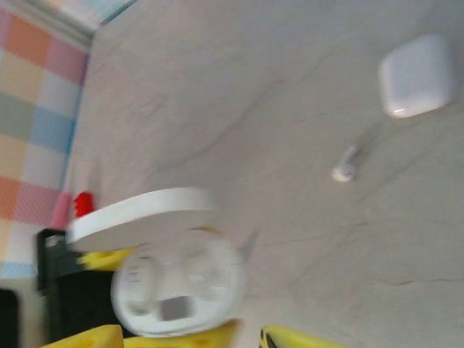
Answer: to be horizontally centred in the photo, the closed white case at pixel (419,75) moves left.
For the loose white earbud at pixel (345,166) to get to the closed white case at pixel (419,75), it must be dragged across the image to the right.
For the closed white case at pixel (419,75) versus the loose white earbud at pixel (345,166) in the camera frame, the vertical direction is up.
